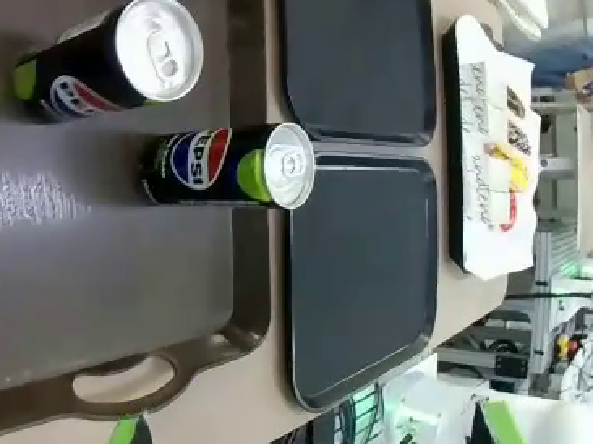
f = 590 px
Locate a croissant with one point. I don't see a croissant.
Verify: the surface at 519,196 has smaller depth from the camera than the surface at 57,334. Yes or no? no
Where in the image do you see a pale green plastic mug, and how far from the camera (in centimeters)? I don't see the pale green plastic mug anywhere in the frame.
